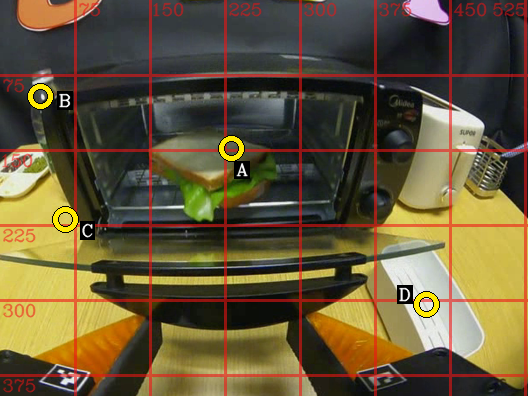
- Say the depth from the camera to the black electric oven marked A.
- roughly 11.1 in
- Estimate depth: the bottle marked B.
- roughly 9.5 in
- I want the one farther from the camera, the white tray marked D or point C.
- point C
